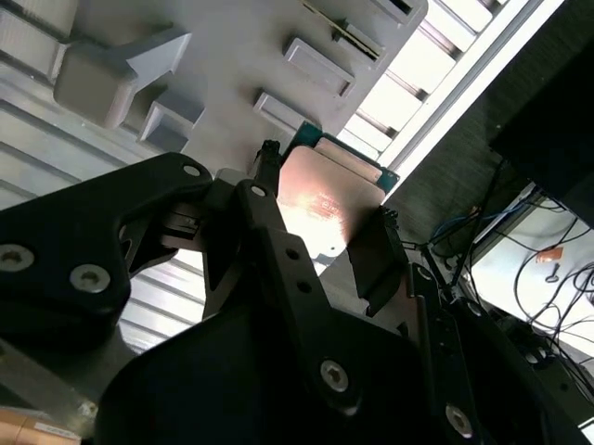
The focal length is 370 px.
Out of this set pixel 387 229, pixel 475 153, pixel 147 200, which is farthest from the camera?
pixel 475 153

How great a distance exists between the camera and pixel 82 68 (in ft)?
0.517

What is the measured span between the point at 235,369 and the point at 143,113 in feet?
0.974

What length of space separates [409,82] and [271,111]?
0.118m

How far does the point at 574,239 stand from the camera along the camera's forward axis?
127.4 centimetres

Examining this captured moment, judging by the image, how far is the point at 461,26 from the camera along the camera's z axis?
0.283 meters

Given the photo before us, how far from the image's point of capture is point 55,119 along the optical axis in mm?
315

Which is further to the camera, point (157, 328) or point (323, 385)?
point (157, 328)

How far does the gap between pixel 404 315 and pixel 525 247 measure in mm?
1424

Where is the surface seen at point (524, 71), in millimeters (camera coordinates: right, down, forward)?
(694, -452, 1102)

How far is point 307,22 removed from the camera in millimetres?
273

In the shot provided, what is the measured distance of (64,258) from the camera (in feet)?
0.209

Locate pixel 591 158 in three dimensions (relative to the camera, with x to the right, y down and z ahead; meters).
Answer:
(0.723, -0.153, 0.888)

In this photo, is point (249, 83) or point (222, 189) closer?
point (222, 189)

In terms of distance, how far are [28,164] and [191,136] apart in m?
0.160

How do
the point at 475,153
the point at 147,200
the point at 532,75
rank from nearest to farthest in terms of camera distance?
the point at 147,200 → the point at 532,75 → the point at 475,153

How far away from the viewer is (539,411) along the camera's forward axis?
81 mm

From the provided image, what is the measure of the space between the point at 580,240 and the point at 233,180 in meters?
1.546

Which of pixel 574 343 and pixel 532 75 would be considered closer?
pixel 532 75

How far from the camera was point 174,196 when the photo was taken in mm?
94

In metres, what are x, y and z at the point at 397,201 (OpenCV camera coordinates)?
(0.376, -0.071, 1.354)

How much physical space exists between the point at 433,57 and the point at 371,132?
0.076m

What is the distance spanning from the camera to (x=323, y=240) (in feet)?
0.508
